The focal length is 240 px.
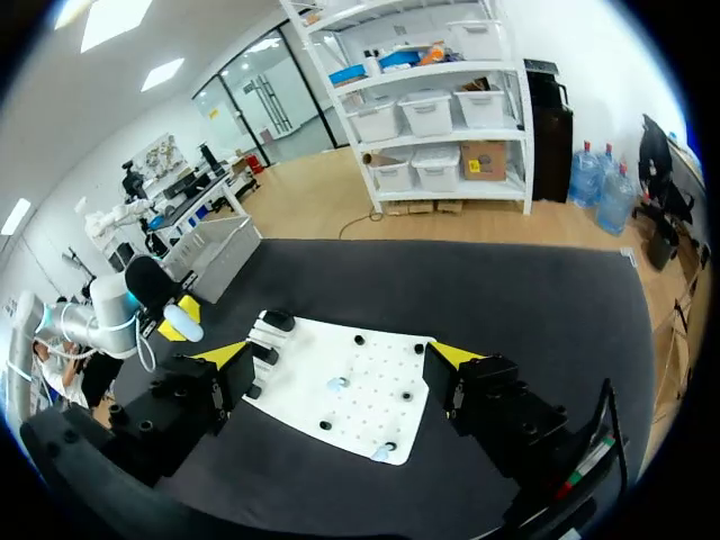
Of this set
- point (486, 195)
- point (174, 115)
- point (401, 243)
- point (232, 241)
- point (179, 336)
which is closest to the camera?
point (179, 336)

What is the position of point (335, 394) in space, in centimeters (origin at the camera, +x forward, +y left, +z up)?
(26.0, 1.2, -16.2)

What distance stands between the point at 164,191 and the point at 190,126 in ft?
9.911

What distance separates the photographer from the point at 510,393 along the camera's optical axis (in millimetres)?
51

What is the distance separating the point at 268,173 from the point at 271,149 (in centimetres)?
53.2

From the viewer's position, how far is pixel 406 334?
290mm

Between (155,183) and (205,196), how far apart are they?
2854 millimetres

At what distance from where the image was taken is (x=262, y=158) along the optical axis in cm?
410.6

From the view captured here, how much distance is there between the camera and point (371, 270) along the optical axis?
39.5 cm

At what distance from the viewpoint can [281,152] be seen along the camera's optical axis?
393.7 cm

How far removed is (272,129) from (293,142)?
45.4 centimetres

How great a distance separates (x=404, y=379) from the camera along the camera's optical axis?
245 millimetres

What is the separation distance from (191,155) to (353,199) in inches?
146.29

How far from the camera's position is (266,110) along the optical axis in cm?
330.7

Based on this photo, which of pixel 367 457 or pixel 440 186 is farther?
pixel 440 186

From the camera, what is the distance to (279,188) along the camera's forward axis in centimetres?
309.3

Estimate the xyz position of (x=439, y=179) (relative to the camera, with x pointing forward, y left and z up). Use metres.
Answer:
(1.414, -0.612, 0.546)

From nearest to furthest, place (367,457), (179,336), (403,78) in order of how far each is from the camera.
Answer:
(367,457) → (179,336) → (403,78)

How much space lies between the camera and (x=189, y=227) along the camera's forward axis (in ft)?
5.061

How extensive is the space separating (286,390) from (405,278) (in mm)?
239

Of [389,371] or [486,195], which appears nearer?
[389,371]

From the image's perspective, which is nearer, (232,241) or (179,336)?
(179,336)

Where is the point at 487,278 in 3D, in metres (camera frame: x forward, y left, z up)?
(0.296, -0.202, -0.023)
